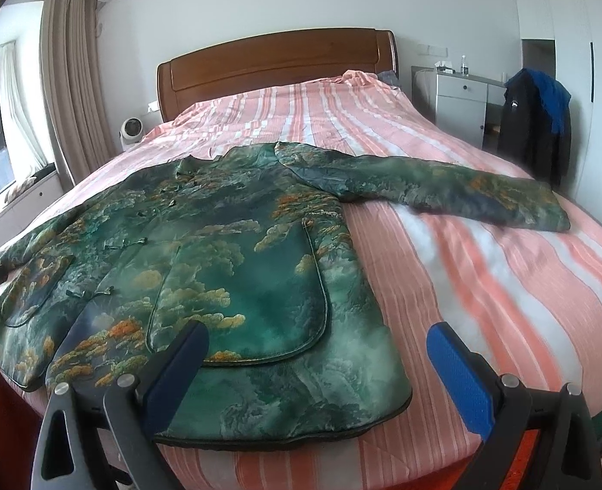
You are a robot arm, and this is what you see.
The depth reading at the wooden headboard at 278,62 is 148.2 centimetres.
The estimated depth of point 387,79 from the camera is 143.4 centimetres.
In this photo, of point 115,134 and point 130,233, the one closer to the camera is point 130,233.
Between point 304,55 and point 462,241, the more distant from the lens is point 304,55.
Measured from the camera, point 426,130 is 66.6 centimetres away.
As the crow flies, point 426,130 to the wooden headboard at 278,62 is 132.8 centimetres.
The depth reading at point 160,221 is 32.6 centimetres.
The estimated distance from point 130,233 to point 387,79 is 174.8 centimetres.
